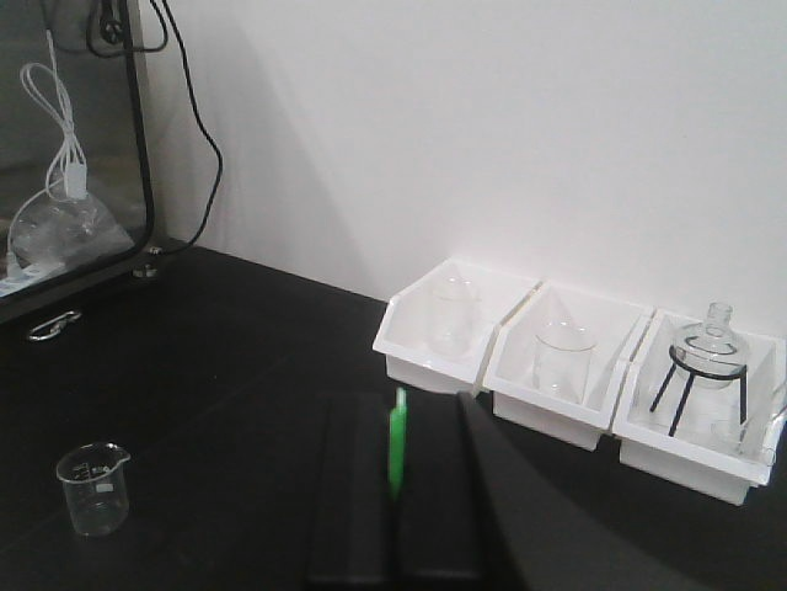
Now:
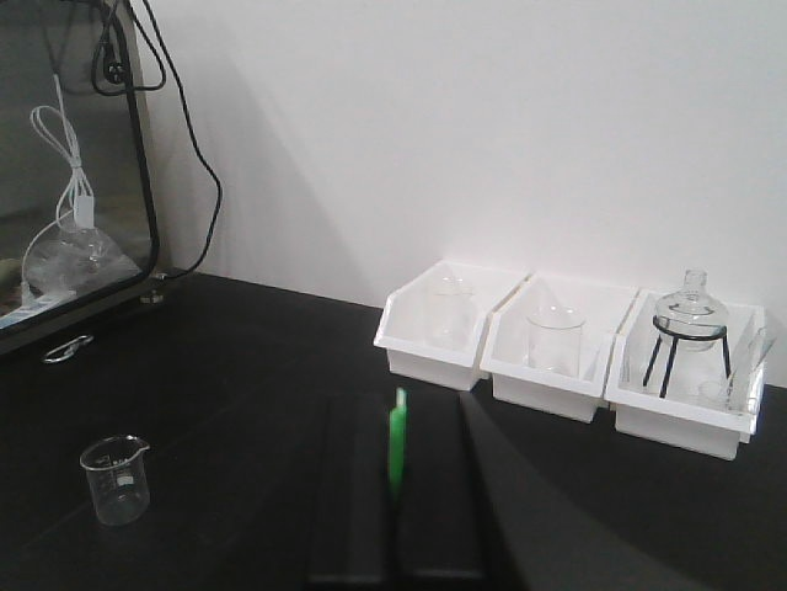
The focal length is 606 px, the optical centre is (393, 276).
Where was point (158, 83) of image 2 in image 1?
[158, 44]
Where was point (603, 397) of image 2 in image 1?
[609, 429]
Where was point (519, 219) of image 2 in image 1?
[535, 223]
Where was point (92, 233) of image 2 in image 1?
[84, 202]
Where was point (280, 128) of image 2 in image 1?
[288, 102]
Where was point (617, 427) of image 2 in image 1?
[621, 459]
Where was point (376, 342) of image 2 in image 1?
[376, 347]
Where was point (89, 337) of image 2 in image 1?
[76, 314]
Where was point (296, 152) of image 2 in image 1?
[304, 129]
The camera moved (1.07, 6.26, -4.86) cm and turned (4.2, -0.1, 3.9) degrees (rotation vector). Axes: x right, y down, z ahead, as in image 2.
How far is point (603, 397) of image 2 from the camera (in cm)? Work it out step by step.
In image 1: (609, 429)
Lens distortion: small
With the camera's turn undone = (609, 429) rotated by (-4.2, 0.1, -3.9) degrees = (626, 462)
Disparity in y = 462 - 397 = 65 px
Pixels from centre = 462 - 276 = 186 px
Depth = (focal length · move down - pixels from centre · move ahead) / disparity = (606 · 6.26 - 186 · (-4.86)) / 65 = (3793.56 - (-903.96)) / 65 = 4697.52 / 65 = 72.3 cm
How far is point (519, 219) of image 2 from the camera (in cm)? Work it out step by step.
In image 1: (535, 223)
Lens distortion: small
With the camera's turn undone = (535, 223) rotated by (-4.2, 0.1, -3.9) degrees = (533, 258)
Disparity in y = 258 - 219 = 39 px
Pixels from centre = 258 - 276 = -18 px
Depth = (focal length · move down - pixels from centre · move ahead) / disparity = (606 · 6.26 - (-18) · (-4.86)) / 39 = (3793.56 - 87.48) / 39 = 3706.08 / 39 = 95.0 cm
